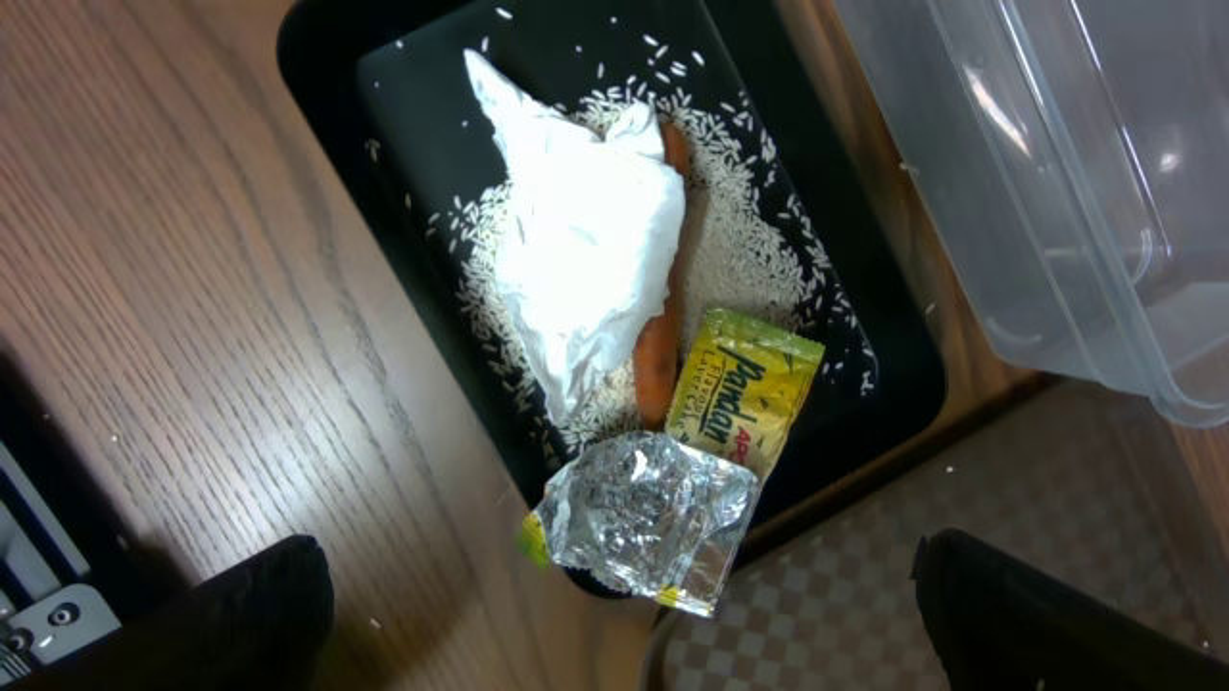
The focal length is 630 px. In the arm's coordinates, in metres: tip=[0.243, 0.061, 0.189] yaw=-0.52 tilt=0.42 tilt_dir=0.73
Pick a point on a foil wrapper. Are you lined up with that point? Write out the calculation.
Foil wrapper: at (642, 511)
Spot straight below the gripper: (559, 397)
Offset right in the image: about 0.033 m
Offset up in the image: about -0.044 m
Image right, in the arm's axes = (cos(yaw), sin(yaw)) = (cos(-0.52), sin(-0.52)) = (0.868, -0.497)
Image up, in the arm's axes = (-sin(yaw), cos(yaw)) = (0.497, 0.868)
Move = offset right * image right + offset up * image up = 0.033 * (0.868, -0.497) + (-0.044) * (0.497, 0.868) = (0.007, -0.055) m
Target = tip + move = (0.243, 0.061) + (0.007, -0.055) = (0.250, 0.006) m
Length of the move = sqrt(0.007^2 + (-0.055)^2) = 0.055 m
Lined up (within 0.02 m)? 0.055 >= 0.02, so no
